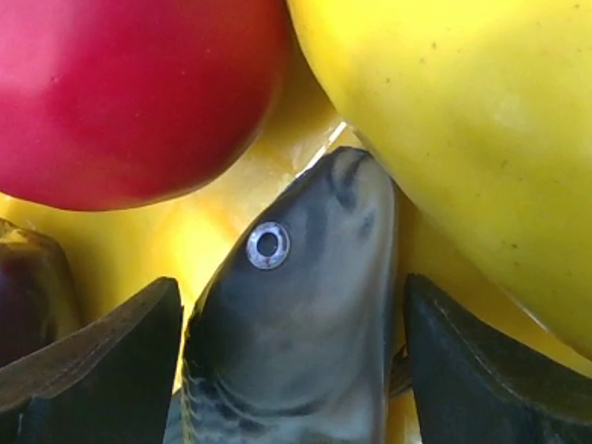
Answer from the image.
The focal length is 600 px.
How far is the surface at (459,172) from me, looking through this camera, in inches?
4in

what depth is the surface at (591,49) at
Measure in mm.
78mm

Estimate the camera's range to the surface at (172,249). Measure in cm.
18cm

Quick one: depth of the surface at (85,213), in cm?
19cm

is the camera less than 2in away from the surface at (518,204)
no

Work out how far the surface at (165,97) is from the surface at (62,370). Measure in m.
0.05m

